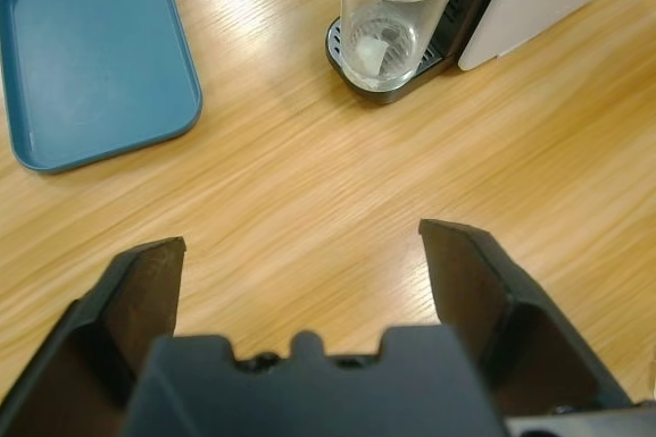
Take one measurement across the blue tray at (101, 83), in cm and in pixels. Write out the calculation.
Actual size ≈ 17.6 cm
Edges: (2, 74), (188, 50)
Apparent size = √((188 − 2)² + (74 − 50)²) = 188 px
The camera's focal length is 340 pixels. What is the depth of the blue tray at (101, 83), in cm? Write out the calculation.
Distance from the camera = focal length × actual size ÷ apparent size = 340 × 17.6 ÷ 188 = 31.8 cm
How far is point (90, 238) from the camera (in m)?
0.283
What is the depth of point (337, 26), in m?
0.288
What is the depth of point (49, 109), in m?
0.304
